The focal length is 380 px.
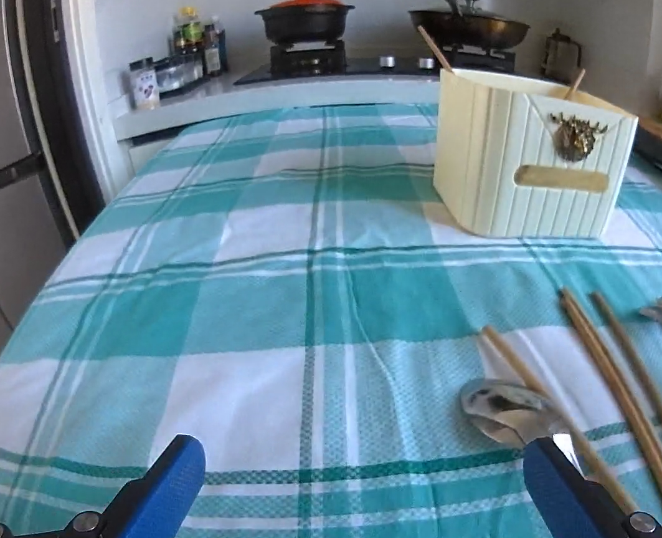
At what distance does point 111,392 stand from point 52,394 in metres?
0.052

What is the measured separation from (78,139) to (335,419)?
76.4cm

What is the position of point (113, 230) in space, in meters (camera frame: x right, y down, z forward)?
(-0.233, -0.049, 0.366)

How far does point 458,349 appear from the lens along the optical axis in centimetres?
20.6

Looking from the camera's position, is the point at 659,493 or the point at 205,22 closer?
the point at 659,493

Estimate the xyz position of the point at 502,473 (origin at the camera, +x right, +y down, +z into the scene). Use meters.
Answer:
(0.077, 0.090, 0.142)

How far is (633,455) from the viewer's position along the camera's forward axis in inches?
5.20

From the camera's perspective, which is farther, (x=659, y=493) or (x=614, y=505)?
(x=659, y=493)

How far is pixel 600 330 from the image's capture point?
8.19 inches

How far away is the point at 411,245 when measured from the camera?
0.295 meters

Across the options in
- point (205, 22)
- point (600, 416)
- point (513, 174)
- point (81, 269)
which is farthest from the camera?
point (205, 22)

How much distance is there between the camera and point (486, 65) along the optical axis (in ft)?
2.745

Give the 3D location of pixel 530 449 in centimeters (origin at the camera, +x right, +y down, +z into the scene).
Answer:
(5.8, 5.1, 9.2)

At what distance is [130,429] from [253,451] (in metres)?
0.073

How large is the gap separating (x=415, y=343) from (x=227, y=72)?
1.183 meters

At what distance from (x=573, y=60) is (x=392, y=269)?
4.025 feet

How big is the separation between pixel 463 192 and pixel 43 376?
352 mm

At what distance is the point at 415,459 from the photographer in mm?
154

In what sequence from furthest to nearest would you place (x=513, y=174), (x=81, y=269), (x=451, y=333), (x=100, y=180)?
(x=100, y=180) > (x=81, y=269) > (x=513, y=174) > (x=451, y=333)

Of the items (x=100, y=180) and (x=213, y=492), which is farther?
(x=100, y=180)

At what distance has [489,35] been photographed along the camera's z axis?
2.499 ft

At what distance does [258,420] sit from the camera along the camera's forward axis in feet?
0.581

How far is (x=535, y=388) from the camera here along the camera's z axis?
176 millimetres
